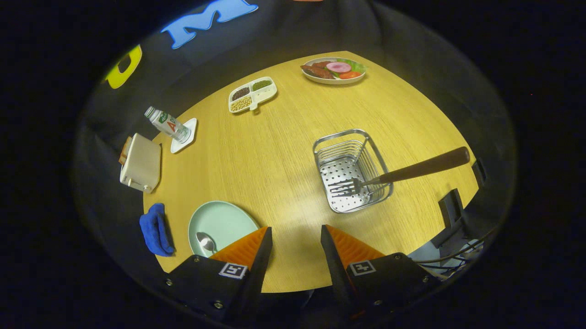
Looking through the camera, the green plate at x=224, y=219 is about 0.250 meters away.
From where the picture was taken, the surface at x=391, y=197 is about 0.213 meters away.
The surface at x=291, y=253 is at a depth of 0.210 meters.
